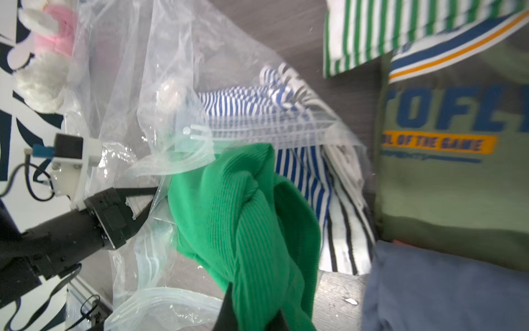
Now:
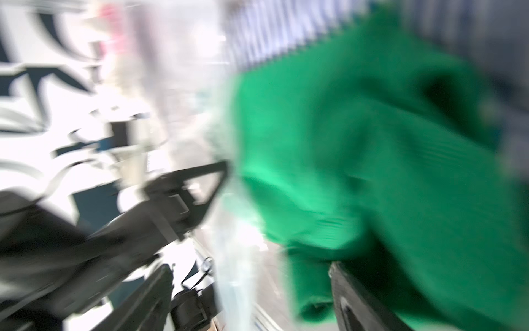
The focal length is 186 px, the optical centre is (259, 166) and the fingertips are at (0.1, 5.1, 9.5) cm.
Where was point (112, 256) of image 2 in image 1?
[38, 258]
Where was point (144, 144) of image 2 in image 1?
[90, 160]
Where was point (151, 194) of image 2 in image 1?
[97, 204]
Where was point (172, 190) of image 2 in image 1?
[115, 203]
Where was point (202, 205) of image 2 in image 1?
[137, 219]
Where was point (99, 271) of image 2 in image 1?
[21, 270]
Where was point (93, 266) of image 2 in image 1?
[17, 265]
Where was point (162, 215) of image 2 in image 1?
[106, 222]
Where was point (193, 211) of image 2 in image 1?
[129, 223]
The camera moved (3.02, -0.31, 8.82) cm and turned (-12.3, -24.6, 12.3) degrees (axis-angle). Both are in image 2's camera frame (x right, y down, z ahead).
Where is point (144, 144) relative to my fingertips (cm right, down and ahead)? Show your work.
In image 1: (90, 160)
Lens distortion: small
Without the rotation = (90, 160) rotated by (12.3, 24.6, -12.3) degrees = (197, 146)
Parallax in x = 197 - 144 = 53 px
Pixels from centre = 197 - 259 = -62 px
Depth = (focal length * move right - pixels from centre * move ahead) / parallax = (186 * 3.02 - (-62) * 8.82) / 53 = (561.72 - (-546.84)) / 53 = 1108.56 / 53 = 20.9 cm
Right of the camera ≈ -12.9 cm
Down from the camera ≈ -2.3 cm
From the fingertips = (right, down, depth) - fingertips = (-12.9, -2.3, 20.9) - (0.1, 5.1, 9.5) = (-13.0, -7.4, 11.4) cm
Between the fingers? no
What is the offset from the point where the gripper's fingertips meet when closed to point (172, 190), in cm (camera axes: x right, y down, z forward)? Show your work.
In image 1: (115, 203)
Lens distortion: small
Without the rotation = (115, 203) rotated by (12.3, 24.6, -12.3) degrees = (222, 175)
Parallax in x = 222 - 172 = 50 px
Pixels from centre = 222 - 259 = -37 px
Depth = (focal length * move right - pixels from centre * move ahead) / parallax = (186 * 3.02 - (-37) * 8.82) / 50 = (561.72 - (-326.34)) / 50 = 888.06 / 50 = 17.8 cm
Right of the camera = (x - centre x) * depth / focal length = (172 - 259) * 17.8 / 186 = -8.3 cm
Down from the camera = (y - centre y) * depth / focal length = (190 - 166) * 17.8 / 186 = 2.3 cm
From the fingertips = (right, down, depth) - fingertips = (-8.3, 2.3, 17.8) - (0.1, 5.1, 9.5) = (-8.4, -2.8, 8.3) cm
Between the fingers? no
